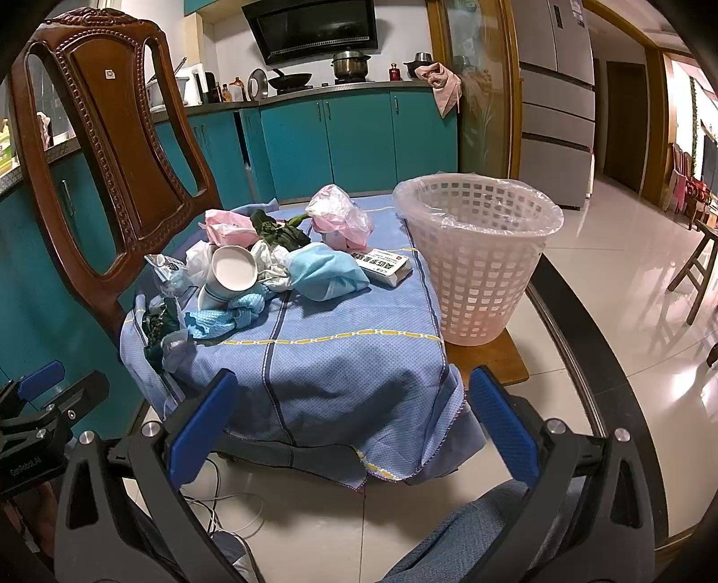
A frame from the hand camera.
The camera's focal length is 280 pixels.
- depth to the blue cloth at (323, 359): 23.8 cm
- pixel (570, 304) depth estimate: 80.0 cm
- camera depth of the small carton at (386, 265): 30.8 cm
- the white lattice basket at (478, 251) depth estimate: 32.7 cm
- foreground pick, pixel (551, 251) vs the tipped paper cup at (229, 274): The tipped paper cup at (229, 274)
- the dark green wrapper at (159, 325) depth value: 23.3 cm
